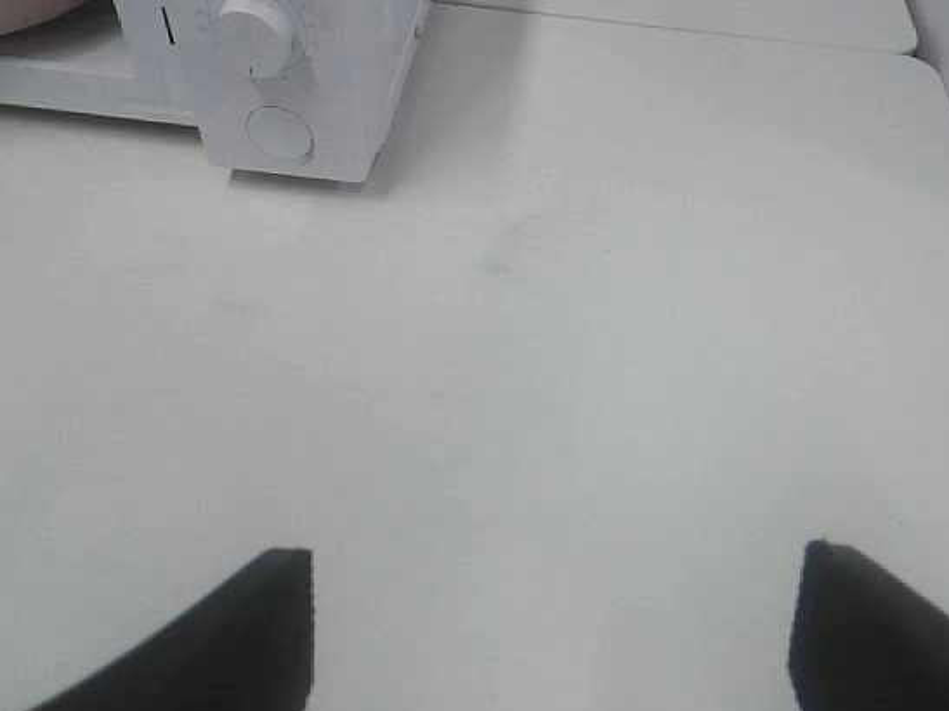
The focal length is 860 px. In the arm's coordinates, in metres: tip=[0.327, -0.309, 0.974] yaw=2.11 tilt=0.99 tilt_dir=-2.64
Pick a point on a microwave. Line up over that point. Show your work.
Microwave: pixel (287, 85)
Spot straight below the gripper: below the image
Gap right in the image ≈ -0.124 m
Gap up in the image ≈ 0.352 m
Image right, in the arm's axes = (cos(yaw), sin(yaw)) = (cos(2.11), sin(2.11)) = (-0.513, 0.858)
Image up, in the arm's axes = (-sin(yaw), cos(yaw)) = (-0.858, -0.513)
Move = gap right × image right + gap up × image up = -0.124 × (-0.513, 0.858) + 0.352 × (-0.858, -0.513) = (-0.238, -0.287) m
Target = tip + move = (0.327, -0.309) + (-0.238, -0.287) = (0.089, -0.596) m
Distance to move = √((-0.238)² + (-0.287)²) = 0.373 m
Lined up to begin with (within 0.02 m)? 0.373 ≥ 0.02, so no
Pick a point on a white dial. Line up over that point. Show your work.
White dial: pixel (255, 30)
Spot straight below the gripper: below the image
Gap right in the image ≈ -0.130 m
Gap up in the image ≈ 0.338 m
Image right, in the arm's axes = (cos(yaw), sin(yaw)) = (cos(2.11), sin(2.11)) = (-0.513, 0.858)
Image up, in the arm's axes = (-sin(yaw), cos(yaw)) = (-0.858, -0.513)
Move = gap right × image right + gap up × image up = -0.130 × (-0.513, 0.858) + 0.338 × (-0.858, -0.513) = (-0.223, -0.285) m
Target = tip + move = (0.327, -0.309) + (-0.223, -0.285) = (0.104, -0.594) m
Distance to move = √((-0.223)² + (-0.285)²) = 0.362 m
Lined up to begin with (within 0.02 m)? 0.362 ≥ 0.02, so no
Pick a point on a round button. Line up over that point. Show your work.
Round button: pixel (280, 130)
Spot straight below the gripper: below the image
Gap right in the image ≈ -0.133 m
Gap up in the image ≈ 0.351 m
Image right, in the arm's axes = (cos(yaw), sin(yaw)) = (cos(2.11), sin(2.11)) = (-0.513, 0.858)
Image up, in the arm's axes = (-sin(yaw), cos(yaw)) = (-0.858, -0.513)
Move = gap right × image right + gap up × image up = -0.133 × (-0.513, 0.858) + 0.351 × (-0.858, -0.513) = (-0.233, -0.294) m
Target = tip + move = (0.327, -0.309) + (-0.233, -0.294) = (0.094, -0.603) m
Distance to move = √((-0.233)² + (-0.294)²) = 0.375 m
Lined up to begin with (within 0.02 m)? 0.375 ≥ 0.02, so no
